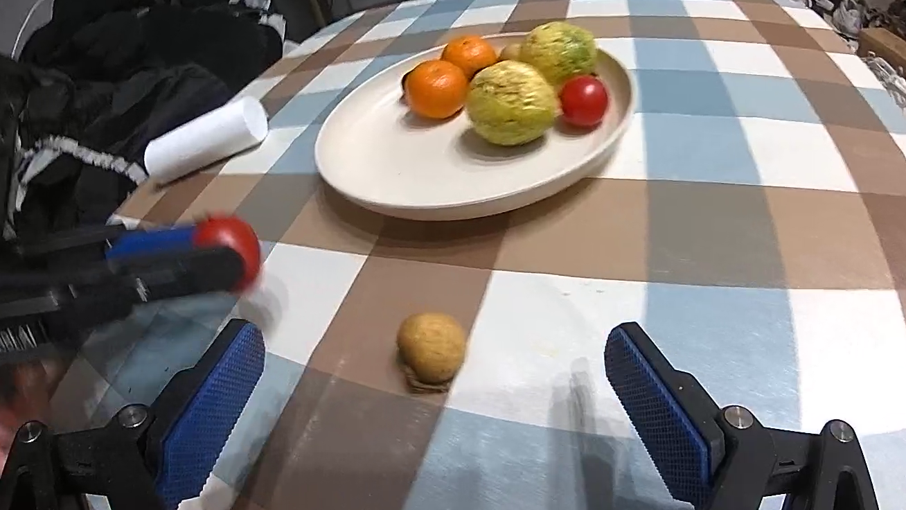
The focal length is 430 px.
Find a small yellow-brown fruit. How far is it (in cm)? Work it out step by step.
Location: (431, 339)
Edge pixels: (398, 348), (465, 348)
Size in pixels = 465 - 398 = 67 px
Real size: about 2.4 cm
Depth = focal length * real size / size in pixels = 430 * 2.4 / 67 = 15.4 cm
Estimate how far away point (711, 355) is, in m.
0.126
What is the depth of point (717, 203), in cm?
17.5
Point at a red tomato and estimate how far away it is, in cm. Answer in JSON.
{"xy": [584, 98], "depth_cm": 22.4}
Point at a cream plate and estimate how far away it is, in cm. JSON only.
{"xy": [392, 161], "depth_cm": 26.7}
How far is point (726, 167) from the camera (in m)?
0.189
